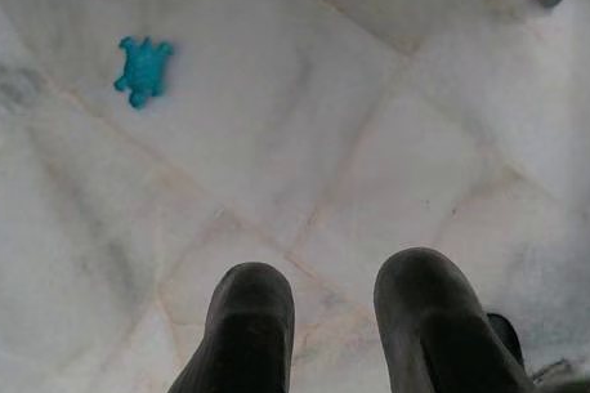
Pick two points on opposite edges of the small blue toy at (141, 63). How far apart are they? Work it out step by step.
True span ≈ 9.4 cm
Edge pixels: (132, 106), (148, 37)
Span in the image = sqrt((148 - 132)^2 + (106 - 37)^2) = 71 px
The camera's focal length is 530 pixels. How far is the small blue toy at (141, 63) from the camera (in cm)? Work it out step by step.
Distance from the camera = focal length * true span / span in the image = 530 * 9.4 / 71 = 70.2 cm
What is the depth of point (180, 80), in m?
0.69
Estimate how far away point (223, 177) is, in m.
0.68
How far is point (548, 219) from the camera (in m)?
0.63
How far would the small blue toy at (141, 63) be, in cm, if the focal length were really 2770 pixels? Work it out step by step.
Distance from the camera = focal length * true span / span in the image = 2770 * 9.4 / 71 = 366.7 cm
